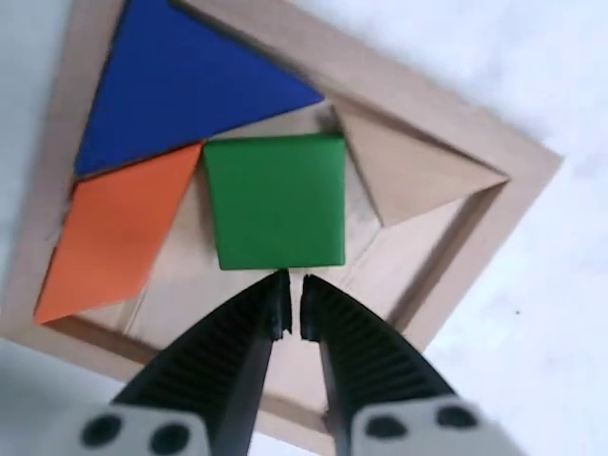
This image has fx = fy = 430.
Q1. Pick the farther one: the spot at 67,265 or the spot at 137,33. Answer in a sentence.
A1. That would be the spot at 67,265.

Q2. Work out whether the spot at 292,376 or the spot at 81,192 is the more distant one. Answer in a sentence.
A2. That would be the spot at 292,376.

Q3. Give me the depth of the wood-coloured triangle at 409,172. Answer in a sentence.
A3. I'd estimate 112mm.

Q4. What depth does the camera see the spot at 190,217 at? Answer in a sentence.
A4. Its depth is about 126mm.

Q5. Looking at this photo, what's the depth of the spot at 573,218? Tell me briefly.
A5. Close to 128mm.

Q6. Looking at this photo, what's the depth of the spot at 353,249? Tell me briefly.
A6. About 129mm.

